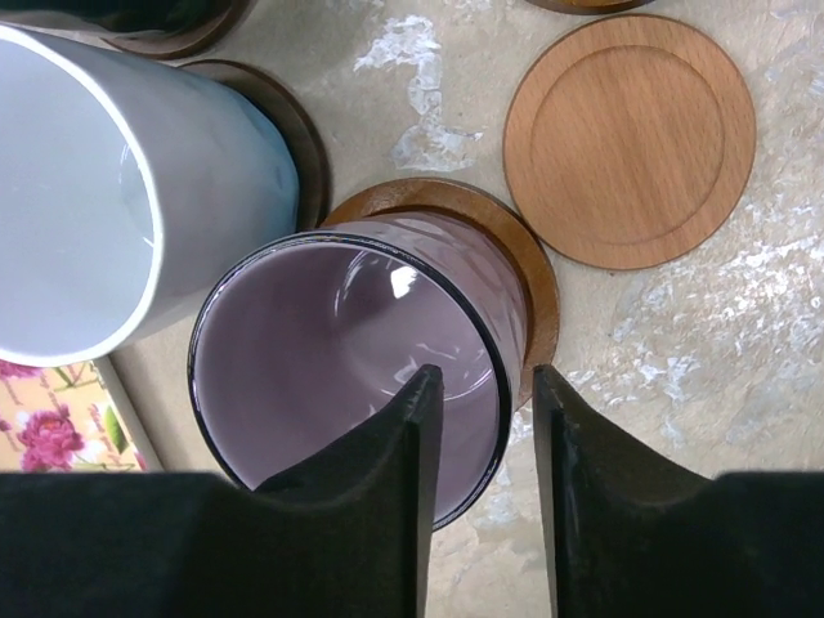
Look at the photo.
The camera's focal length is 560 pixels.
Cutting a strip off one side of this photo to lose the purple mug located at (381,295) but keep the white mug located at (116,173), which side should I cut, right or left? Right
Relative to the gripper in the camera image, which side does the white mug located at (116,173) occupy, left or right? Left
Which is nearer to bumping into the top border of the picture: the purple mug located at (381,295) or the white mug located at (116,173)? The white mug
To turn away from the reddish-brown coaster located at (632,115), should the wrist camera pan left or right? Left
